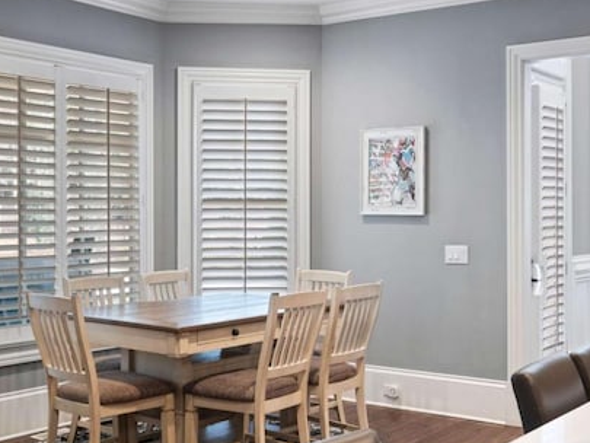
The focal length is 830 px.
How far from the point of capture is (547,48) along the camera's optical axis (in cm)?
489

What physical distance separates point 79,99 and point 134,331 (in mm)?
1978

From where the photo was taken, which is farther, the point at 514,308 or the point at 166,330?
the point at 514,308

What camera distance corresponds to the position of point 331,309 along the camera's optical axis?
13.4ft

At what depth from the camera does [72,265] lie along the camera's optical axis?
5144 mm

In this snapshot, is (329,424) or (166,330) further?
(329,424)

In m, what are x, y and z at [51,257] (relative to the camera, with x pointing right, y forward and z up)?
(-1.47, 5.02, -0.21)

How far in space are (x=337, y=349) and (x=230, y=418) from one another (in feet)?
2.19

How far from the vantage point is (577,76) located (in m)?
6.39

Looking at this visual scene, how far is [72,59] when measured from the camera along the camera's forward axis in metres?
5.11

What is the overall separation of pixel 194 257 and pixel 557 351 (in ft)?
8.18

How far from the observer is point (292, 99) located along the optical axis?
581cm

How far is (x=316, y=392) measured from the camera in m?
4.12

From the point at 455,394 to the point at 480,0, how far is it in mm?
2482

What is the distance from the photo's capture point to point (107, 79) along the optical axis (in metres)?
5.34

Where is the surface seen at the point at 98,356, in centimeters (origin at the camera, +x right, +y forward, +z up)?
(-125, 529, -85)

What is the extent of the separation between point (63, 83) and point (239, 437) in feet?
7.90

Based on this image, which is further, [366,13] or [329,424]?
[366,13]

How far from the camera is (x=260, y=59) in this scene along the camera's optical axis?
578 cm

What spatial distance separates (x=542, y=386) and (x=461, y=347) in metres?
3.22

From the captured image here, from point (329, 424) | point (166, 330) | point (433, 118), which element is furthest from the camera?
point (433, 118)

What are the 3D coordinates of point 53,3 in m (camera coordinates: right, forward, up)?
(-1.48, 5.06, 1.33)

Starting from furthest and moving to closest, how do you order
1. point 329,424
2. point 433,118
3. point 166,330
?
point 433,118
point 329,424
point 166,330
